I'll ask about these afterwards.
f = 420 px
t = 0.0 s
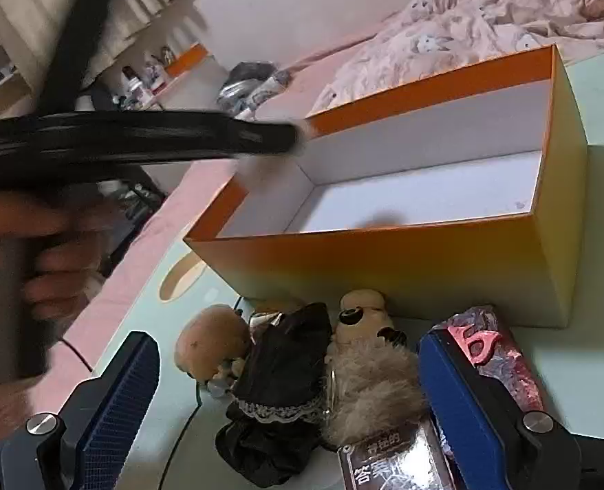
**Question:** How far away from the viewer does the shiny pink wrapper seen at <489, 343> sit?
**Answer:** 14.4 cm

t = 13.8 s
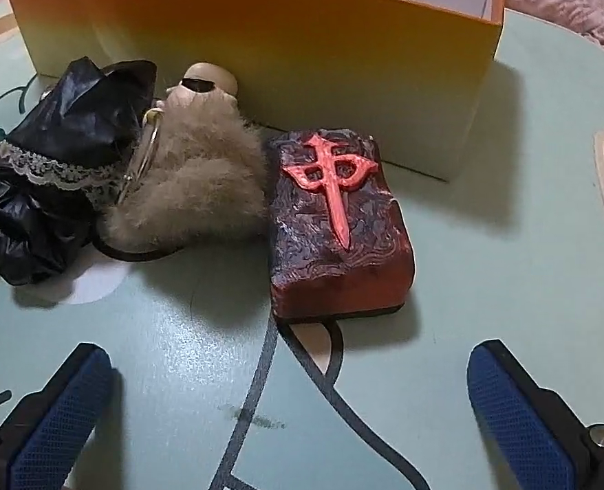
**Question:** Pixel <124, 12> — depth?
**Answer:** 14.6 cm

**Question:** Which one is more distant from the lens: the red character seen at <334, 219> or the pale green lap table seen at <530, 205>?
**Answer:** the pale green lap table

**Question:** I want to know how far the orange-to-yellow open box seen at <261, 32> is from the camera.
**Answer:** 13.5 cm

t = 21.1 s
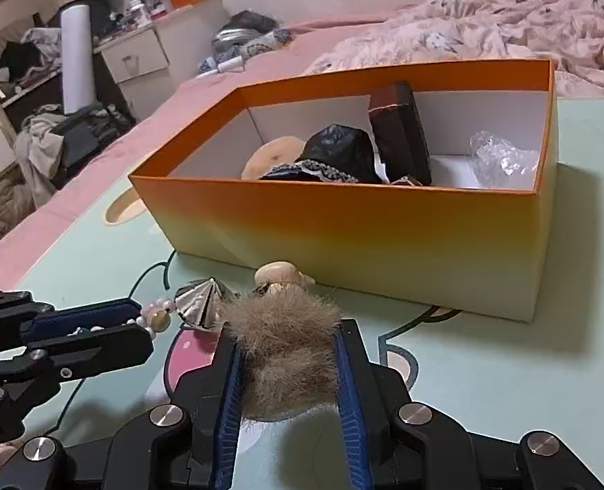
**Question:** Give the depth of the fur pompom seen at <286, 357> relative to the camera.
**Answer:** 10.9 cm

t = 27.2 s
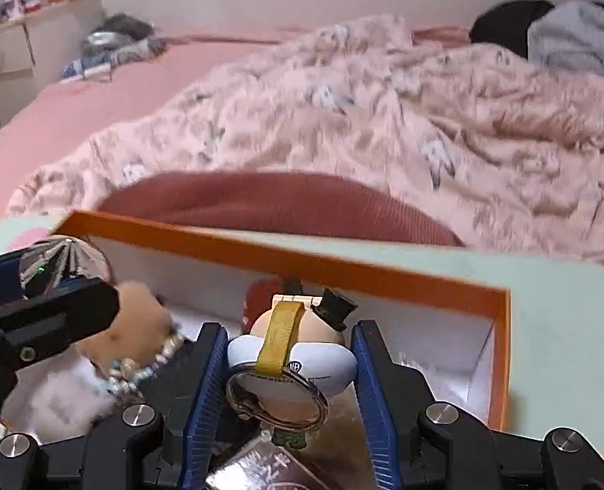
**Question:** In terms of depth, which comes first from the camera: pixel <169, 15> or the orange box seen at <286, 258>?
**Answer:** the orange box seen at <286, 258>

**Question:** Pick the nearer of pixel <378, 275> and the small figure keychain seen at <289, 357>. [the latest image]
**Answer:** the small figure keychain seen at <289, 357>

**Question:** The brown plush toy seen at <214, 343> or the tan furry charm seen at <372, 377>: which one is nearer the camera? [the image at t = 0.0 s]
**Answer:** the tan furry charm

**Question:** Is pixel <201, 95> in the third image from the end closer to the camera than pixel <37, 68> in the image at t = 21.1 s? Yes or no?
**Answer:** yes

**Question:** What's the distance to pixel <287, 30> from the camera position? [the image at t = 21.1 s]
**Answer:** 150.8 cm

